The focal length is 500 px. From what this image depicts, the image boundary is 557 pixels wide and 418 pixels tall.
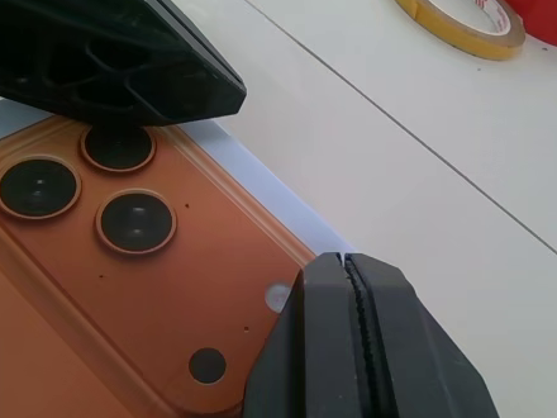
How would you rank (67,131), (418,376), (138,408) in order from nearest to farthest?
(418,376) → (138,408) → (67,131)

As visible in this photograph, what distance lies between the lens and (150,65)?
0.355ft

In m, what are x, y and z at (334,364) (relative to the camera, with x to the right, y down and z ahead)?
(0.007, 0.020, 0.062)

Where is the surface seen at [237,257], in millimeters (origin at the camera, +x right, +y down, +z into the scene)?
(-9, 10, 107)

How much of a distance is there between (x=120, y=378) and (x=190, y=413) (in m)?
0.014

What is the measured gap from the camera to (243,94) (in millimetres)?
124

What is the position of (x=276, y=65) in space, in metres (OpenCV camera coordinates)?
(-0.001, -0.064, 0.228)

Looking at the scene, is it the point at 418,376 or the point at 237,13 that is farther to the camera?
the point at 237,13

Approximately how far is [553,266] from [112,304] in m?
0.186

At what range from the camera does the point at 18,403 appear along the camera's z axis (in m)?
0.080

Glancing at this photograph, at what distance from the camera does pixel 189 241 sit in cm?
10.6

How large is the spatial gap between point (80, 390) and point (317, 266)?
46 millimetres

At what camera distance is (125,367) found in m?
0.088

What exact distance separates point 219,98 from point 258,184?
0.023m

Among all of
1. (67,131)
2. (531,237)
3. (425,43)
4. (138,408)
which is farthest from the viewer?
(425,43)

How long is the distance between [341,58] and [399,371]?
0.700 feet

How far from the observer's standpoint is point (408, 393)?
58 mm

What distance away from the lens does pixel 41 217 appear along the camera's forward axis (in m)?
0.098

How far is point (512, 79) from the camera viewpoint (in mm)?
311

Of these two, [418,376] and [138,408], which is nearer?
[418,376]

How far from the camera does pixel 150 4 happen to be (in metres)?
0.099

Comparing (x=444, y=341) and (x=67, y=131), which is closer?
(x=444, y=341)

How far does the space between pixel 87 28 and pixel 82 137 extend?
0.086 ft
